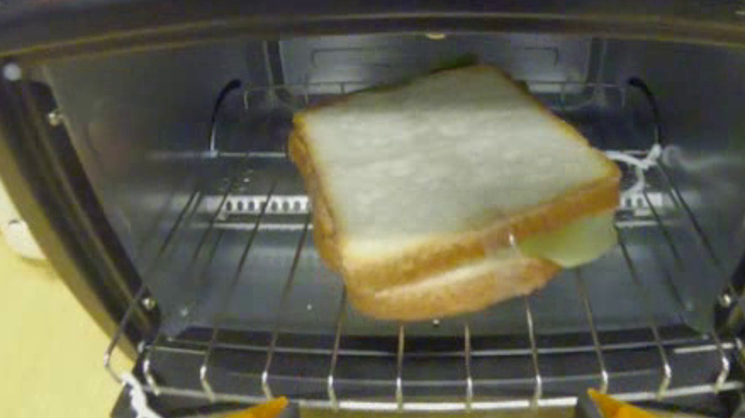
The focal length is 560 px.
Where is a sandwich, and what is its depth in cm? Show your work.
Location: (464, 187)
Opposite edges: (313, 231), (593, 149)
Apparent size = √((593 - 313)² + (231 - 149)²) = 292 px
Physical size ≈ 10.1 cm
Depth = focal length · physical size / apparent size = 560 · 10.1 / 292 = 19.4 cm
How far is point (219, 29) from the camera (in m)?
0.110
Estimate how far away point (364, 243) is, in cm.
16.3
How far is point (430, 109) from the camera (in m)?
0.217
